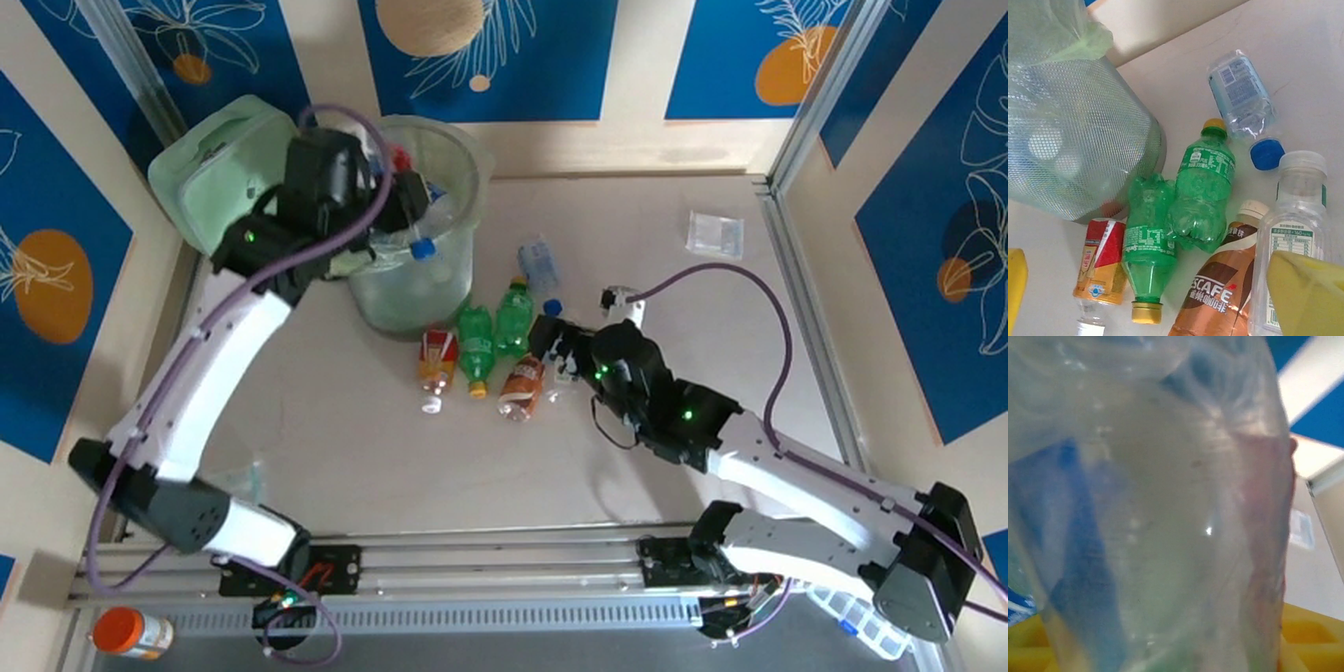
Which way, and how far, should the hand shift sideways to be centered on the brown Nescafe bottle at <1216, 289>?
right by 5.8 centimetres
How far sideways must you move the gripper to be aligned with the white cap at <1303, 162>?
right by 14.1 centimetres
If we only count the gripper's forward direction, how far is the white cap at <1303, 162> from the fingertips?
15.8 centimetres
I need the distance from the fingertips to the blue cap at <1267, 155>.
23.2 centimetres
What forward distance along the approach axis separates the fingertips from the brown Nescafe bottle at <1216, 289>?
9.1 centimetres
